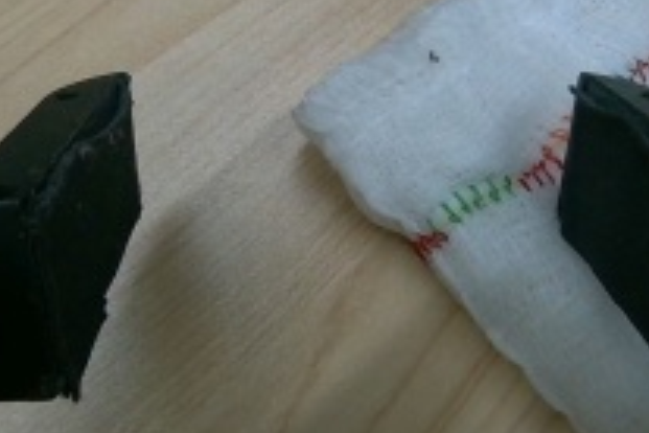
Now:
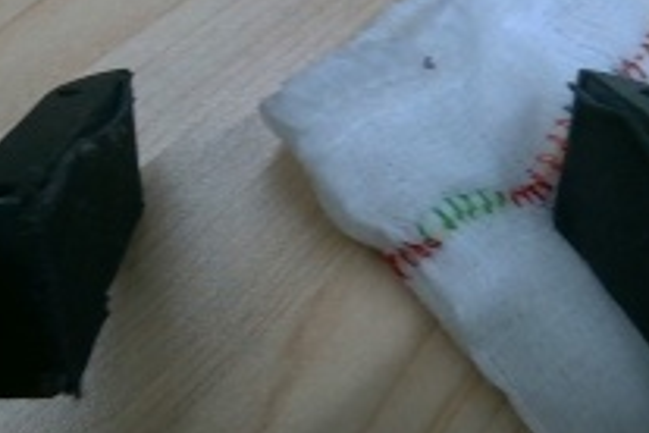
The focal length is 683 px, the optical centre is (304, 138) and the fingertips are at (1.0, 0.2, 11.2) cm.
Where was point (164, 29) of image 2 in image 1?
[218, 28]
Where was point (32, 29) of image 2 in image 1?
[100, 28]
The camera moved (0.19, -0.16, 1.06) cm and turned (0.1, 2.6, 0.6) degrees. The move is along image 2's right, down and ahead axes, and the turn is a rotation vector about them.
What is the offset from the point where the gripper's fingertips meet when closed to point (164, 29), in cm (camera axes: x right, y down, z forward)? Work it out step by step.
Match in image 1: (218, 28)
Lens distortion: small
Without the rotation = (218, 28) rotated by (-0.1, -2.6, -0.6) degrees = (185, 30)
Shift in x = 185 − 164 = 21 px
Pixels from centre = 185 − 304 = -119 px
Depth = (focal length × move right − pixels from centre × move ahead) / shift = (683 × 0.19 − (-119) × 1.06) / 21 = (129.77 − (-126.14)) / 21 = 255.91 / 21 = 12.2 cm
Right of the camera = (x − centre x) × depth / focal length = (164 − 304) × 12.2 / 683 = -2.5 cm
Down from the camera = (y − centre y) × depth / focal length = (29 − 138) × 12.2 / 683 = -1.9 cm
From the fingertips = (right, down, depth) − fingertips = (-2.5, -1.9, 12.2) − (1.0, 0.2, 11.2) = (-3.5, -2.1, 1.0) cm
If I closed now, would that point be between the fingertips? no
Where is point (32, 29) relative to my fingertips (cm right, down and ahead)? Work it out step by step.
Match in image 1: (100, 28)
Lens distortion: small
Without the rotation = (100, 28) rotated by (-0.1, -2.6, -0.6) degrees = (65, 30)
Shift in x = 65 − 32 = 33 px
Pixels from centre = 65 − 304 = -239 px
Depth = (focal length × move right − pixels from centre × move ahead) / shift = (683 × 0.19 − (-239) × 1.06) / 33 = (129.77 − (-253.34)) / 33 = 383.11 / 33 = 11.6 cm
Right of the camera = (x − centre x) × depth / focal length = (32 − 304) × 11.6 / 683 = -4.6 cm
Down from the camera = (y − centre y) × depth / focal length = (29 − 138) × 11.6 / 683 = -1.9 cm
From the fingertips = (right, down, depth) − fingertips = (-4.6, -1.9, 11.6) − (1.0, 0.2, 11.2) = (-5.6, -2.1, 0.4) cm
If I closed now, would that point be between the fingertips? no
